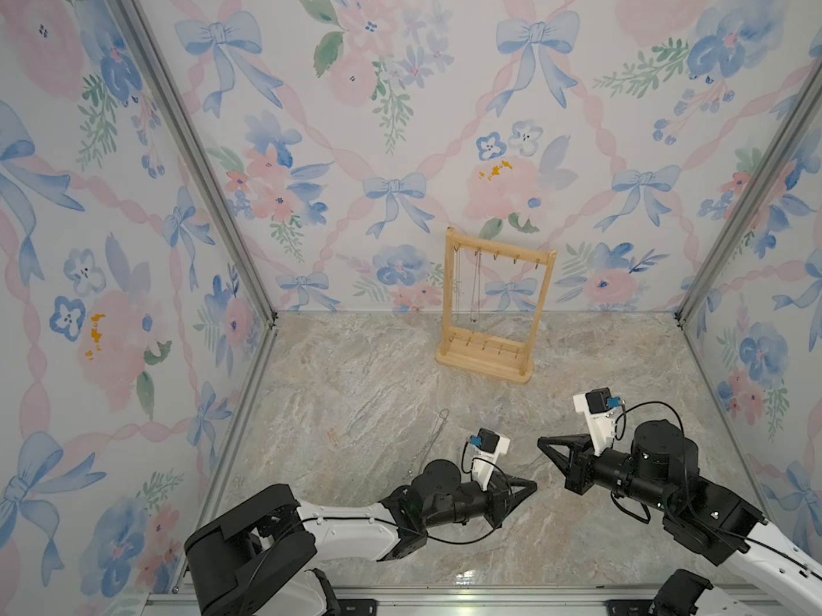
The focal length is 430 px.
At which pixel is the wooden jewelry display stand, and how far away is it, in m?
(468, 351), 1.107 m
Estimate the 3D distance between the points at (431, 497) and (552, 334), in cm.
70.4
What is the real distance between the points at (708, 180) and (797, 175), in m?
0.158
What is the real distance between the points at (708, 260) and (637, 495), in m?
0.796
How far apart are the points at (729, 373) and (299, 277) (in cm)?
113.5
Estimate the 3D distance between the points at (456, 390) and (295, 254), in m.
0.540
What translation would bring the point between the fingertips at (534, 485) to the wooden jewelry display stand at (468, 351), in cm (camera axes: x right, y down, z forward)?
-10.0, -23.9, 35.4
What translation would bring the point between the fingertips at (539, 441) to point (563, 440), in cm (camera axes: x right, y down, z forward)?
2.7, -1.1, -4.4
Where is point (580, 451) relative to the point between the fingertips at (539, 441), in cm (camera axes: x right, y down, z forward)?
3.8, -0.4, -9.6
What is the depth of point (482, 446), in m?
0.698
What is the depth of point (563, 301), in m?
1.243
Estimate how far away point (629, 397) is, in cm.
106.7
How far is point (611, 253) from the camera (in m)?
1.120
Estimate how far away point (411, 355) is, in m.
1.144
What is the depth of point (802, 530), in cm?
85.6
